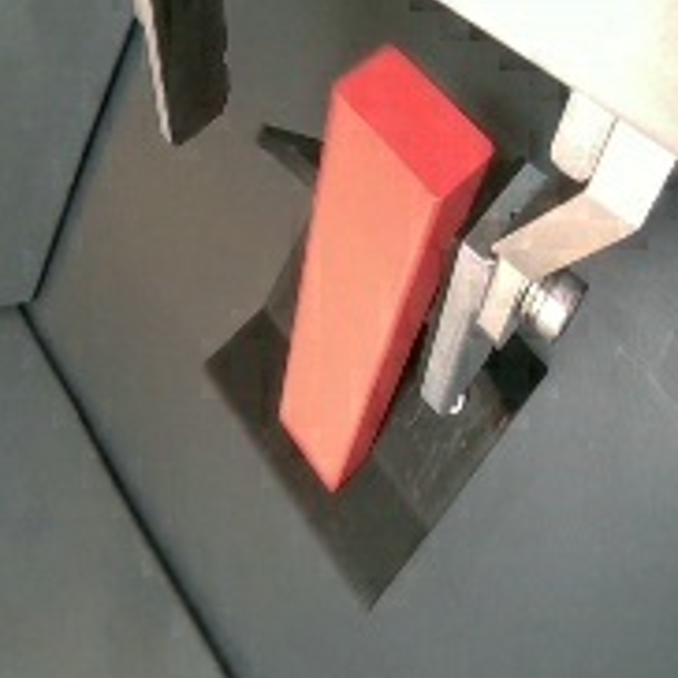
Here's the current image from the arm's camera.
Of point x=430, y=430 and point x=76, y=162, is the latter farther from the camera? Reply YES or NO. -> YES
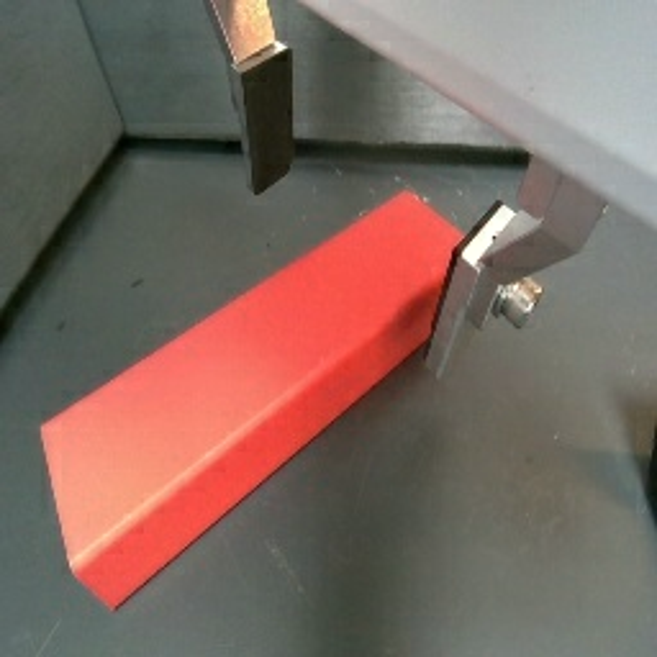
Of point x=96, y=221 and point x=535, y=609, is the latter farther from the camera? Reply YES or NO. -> NO
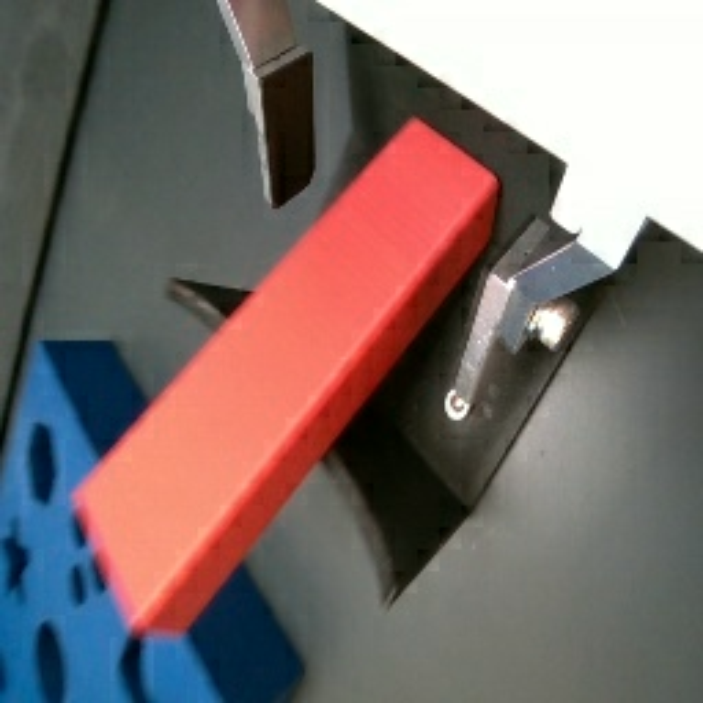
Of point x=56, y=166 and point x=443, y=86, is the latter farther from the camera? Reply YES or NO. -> NO
